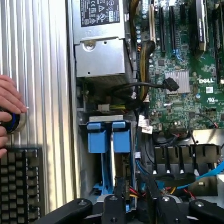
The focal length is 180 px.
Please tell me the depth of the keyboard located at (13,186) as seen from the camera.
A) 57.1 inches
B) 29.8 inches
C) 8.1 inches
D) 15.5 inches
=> D) 15.5 inches
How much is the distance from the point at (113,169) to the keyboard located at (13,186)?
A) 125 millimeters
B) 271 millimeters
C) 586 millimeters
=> B) 271 millimeters
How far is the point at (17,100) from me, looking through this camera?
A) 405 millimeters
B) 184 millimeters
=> A) 405 millimeters
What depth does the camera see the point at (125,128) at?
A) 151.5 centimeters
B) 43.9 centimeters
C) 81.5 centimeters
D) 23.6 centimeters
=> D) 23.6 centimeters
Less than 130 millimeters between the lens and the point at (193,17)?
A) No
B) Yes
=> A) No
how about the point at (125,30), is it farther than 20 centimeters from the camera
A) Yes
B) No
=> A) Yes
